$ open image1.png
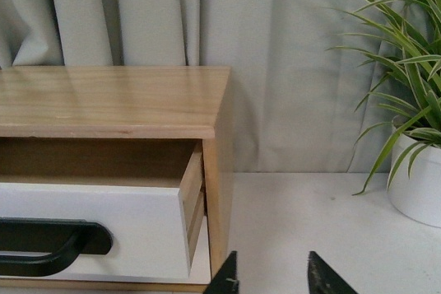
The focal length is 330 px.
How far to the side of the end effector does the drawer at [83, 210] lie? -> left by 114 millimetres
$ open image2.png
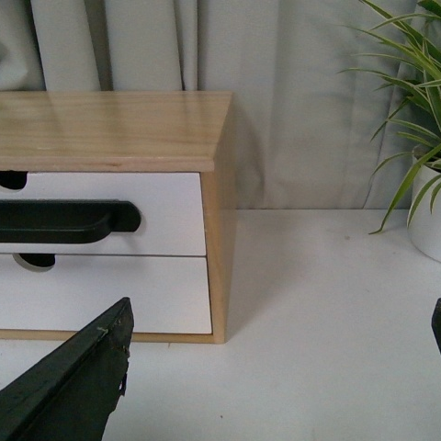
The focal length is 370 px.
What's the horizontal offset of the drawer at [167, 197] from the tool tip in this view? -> left by 71 millimetres
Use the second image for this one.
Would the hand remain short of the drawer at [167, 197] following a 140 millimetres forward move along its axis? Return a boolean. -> true
